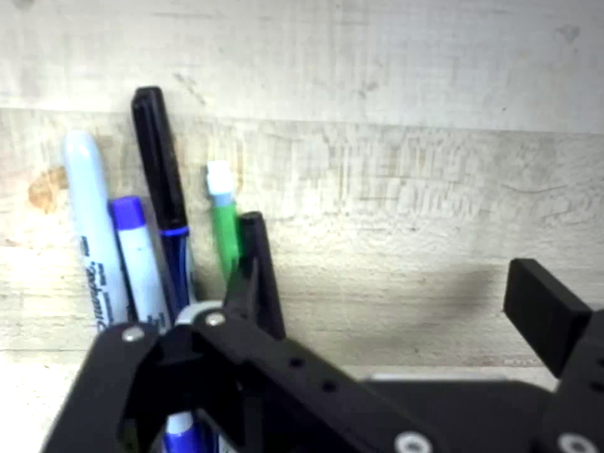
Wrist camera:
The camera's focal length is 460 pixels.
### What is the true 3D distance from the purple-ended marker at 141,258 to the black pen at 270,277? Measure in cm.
4.3 cm

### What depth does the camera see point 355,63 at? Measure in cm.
14.9 cm

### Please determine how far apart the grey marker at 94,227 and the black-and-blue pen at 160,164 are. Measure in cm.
3.0 cm

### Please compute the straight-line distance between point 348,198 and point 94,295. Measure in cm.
9.2 cm

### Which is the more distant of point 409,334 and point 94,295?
point 409,334

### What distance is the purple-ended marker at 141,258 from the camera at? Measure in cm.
15.3 cm

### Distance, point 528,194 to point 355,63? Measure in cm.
7.7 cm

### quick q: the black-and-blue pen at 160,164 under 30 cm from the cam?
yes

